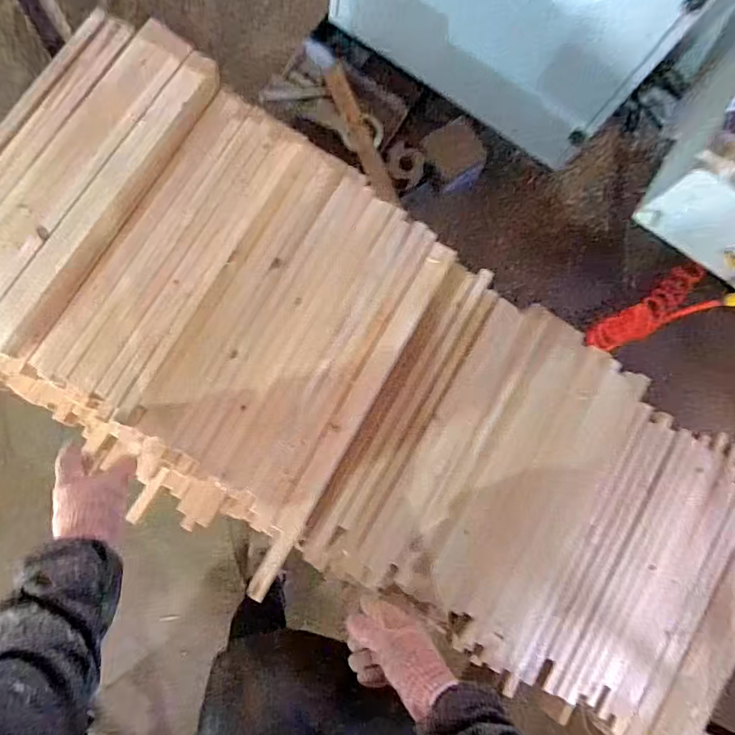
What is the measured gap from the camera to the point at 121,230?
0.68 meters

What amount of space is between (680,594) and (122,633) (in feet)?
3.90

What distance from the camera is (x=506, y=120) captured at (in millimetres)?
1428

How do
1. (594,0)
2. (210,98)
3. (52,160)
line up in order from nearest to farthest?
(52,160)
(210,98)
(594,0)

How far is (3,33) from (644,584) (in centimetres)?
208.5

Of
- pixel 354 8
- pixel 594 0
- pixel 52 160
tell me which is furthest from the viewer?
pixel 354 8

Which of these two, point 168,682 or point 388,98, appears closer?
point 168,682

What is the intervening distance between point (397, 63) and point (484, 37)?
10.14 inches

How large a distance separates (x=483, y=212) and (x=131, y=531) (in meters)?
1.32

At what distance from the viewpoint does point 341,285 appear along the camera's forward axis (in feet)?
2.42

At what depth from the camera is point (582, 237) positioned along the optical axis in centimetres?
153.9

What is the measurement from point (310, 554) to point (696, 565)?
2.247ft

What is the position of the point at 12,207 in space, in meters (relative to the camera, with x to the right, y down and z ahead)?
(-0.461, -0.206, 0.624)

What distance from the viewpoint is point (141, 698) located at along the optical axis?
43.63 inches

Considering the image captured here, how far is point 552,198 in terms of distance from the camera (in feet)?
5.04

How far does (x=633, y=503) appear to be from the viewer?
33.28 inches

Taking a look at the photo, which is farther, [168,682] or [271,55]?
[271,55]

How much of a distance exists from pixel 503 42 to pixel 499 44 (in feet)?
0.03

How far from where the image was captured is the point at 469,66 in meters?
1.36

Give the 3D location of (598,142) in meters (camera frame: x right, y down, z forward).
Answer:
(0.662, -0.640, 1.512)

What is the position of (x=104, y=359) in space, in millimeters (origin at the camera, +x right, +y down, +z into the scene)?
(-365, -10, 658)

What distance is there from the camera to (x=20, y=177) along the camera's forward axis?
633 mm
